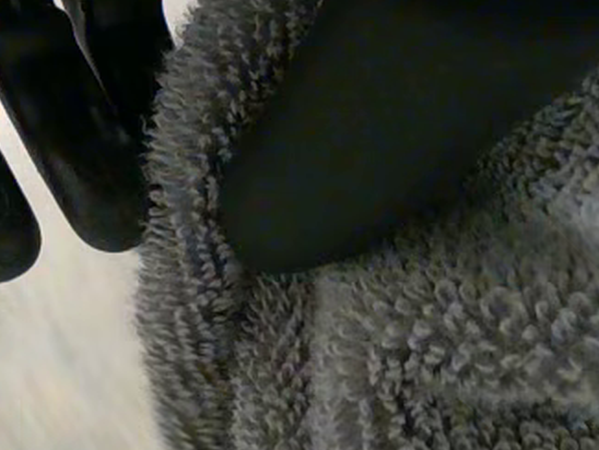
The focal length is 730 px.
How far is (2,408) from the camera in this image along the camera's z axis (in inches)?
19.97

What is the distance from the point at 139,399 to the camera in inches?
21.12

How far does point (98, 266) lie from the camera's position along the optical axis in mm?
569

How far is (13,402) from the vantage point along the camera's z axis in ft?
1.676
